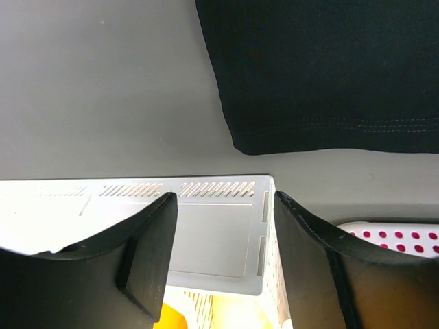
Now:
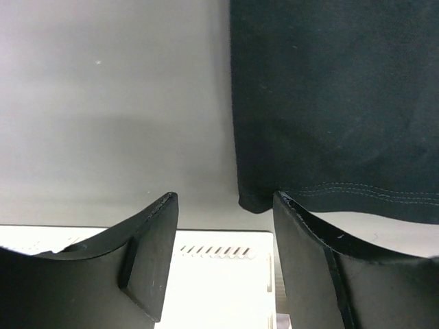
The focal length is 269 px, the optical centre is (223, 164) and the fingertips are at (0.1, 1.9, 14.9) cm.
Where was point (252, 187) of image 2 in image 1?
[241, 128]
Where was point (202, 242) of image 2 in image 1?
[205, 186]
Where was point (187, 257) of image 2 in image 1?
[192, 199]
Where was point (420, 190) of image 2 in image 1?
[395, 117]
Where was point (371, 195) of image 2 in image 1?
[350, 127]
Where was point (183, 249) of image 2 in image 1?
[188, 194]
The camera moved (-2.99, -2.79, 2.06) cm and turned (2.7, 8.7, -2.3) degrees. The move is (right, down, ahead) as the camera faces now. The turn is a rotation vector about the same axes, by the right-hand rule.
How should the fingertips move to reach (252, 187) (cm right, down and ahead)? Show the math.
In image 1: (241, 128)
Lens distortion: small
Corrected for the turn = (241, 128) rotated by (-2.7, -8.7, 2.3) degrees = (201, 141)
Shift in x = 201 - 252 = -51 px
Pixels from centre = 201 - 223 = -22 px
Depth = (focal length * move right - pixels from centre * move ahead) / shift = (269 * (-2.99) - (-22) * 2.06) / (-51) = (-804.31 - (-45.32)) / (-51) = -758.99 / (-51) = 14.9 cm
Right of the camera = (x - centre x) * depth / focal length = (252 - 223) * 14.9 / 269 = 1.6 cm
Down from the camera = (y - centre y) * depth / focal length = (187 - 164) * 14.9 / 269 = 1.3 cm
Offset = (right, down, depth) - fingertips = (1.6, 1.3, 14.9) - (0.1, 1.9, 14.9) = (1.5, -0.6, 0.0) cm
If I closed now, would that point be between the fingertips? maybe
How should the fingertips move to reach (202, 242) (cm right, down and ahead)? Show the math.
In image 1: (205, 186)
Lens distortion: small
Corrected for the turn = (205, 186) rotated by (-2.7, -8.7, 2.3) degrees = (162, 198)
Shift in y = 198 - 242 = -44 px
Pixels from centre = 198 - 164 = 34 px
Depth = (focal length * move down - pixels from centre * move ahead) / shift = (269 * (-2.79) - 34 * 2.06) / (-44) = (-750.51 - 70.04) / (-44) = -820.55 / (-44) = 18.6 cm
Right of the camera = (x - centre x) * depth / focal length = (202 - 223) * 18.6 / 269 = -1.5 cm
Down from the camera = (y - centre y) * depth / focal length = (242 - 164) * 18.6 / 269 = 5.4 cm
Offset = (right, down, depth) - fingertips = (-1.5, 5.4, 18.6) - (0.1, 1.9, 14.9) = (-1.6, 3.5, 3.7) cm
If I closed now, would that point be between the fingertips? no
